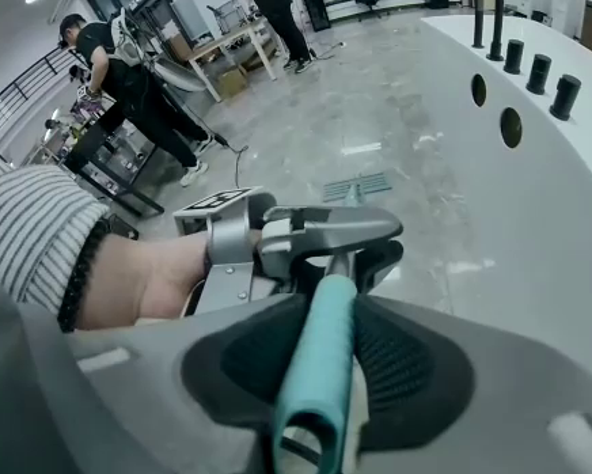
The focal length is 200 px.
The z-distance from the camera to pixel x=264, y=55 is 1.9 meters.
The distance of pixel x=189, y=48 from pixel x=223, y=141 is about 5.0 meters.
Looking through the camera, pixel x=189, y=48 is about 3.8 meters away.
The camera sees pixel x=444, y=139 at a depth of 0.8 meters.
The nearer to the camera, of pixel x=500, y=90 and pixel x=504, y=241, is pixel x=500, y=90.
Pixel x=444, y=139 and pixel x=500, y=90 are 0.6 meters apart.
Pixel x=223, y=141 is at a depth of 1.7 meters.
